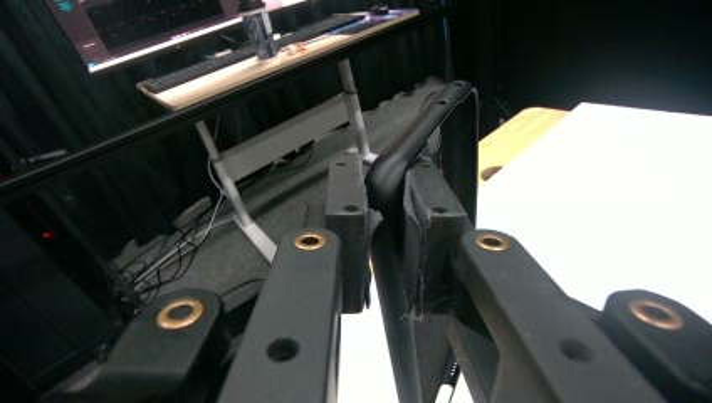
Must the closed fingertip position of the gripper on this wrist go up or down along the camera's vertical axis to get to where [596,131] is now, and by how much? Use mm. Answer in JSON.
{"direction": "up", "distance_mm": 111}

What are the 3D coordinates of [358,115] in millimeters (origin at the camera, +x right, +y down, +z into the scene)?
(14, -451, 1894)

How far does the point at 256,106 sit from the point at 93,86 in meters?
0.718

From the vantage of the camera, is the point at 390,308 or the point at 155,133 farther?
the point at 155,133

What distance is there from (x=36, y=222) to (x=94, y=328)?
0.403 metres

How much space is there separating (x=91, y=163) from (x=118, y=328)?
752 mm

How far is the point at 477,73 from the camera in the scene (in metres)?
1.522

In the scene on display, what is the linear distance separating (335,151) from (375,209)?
2.173 metres

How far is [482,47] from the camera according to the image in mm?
1450

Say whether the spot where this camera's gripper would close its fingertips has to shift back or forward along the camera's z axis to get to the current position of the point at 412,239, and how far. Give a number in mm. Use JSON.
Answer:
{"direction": "back", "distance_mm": 20}

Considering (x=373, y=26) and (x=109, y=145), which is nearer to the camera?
(x=109, y=145)

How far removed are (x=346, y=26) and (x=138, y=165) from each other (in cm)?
117.5

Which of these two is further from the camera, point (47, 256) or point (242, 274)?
point (242, 274)

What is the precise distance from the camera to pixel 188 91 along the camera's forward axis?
43.58 inches

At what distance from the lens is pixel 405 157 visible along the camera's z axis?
104mm

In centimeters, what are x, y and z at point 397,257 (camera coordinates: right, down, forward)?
(1.2, 1.6, 10.3)

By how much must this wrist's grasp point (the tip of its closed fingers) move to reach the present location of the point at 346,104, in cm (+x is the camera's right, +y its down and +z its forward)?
(-5.7, -50.8, 179.0)

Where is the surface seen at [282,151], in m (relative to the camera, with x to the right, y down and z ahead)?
(-0.362, -0.249, 1.816)

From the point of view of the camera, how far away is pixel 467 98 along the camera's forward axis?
13.2 cm

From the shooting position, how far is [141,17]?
125.5 centimetres

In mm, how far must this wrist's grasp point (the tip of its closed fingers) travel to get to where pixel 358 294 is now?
32

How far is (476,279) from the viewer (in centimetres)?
7.0

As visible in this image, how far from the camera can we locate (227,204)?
6.640 feet

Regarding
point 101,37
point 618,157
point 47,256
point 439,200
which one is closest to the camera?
point 439,200

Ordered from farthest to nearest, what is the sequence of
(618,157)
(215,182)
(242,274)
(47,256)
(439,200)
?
(215,182), (242,274), (47,256), (618,157), (439,200)

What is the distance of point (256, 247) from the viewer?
1.636 metres

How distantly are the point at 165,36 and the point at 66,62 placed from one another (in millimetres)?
492
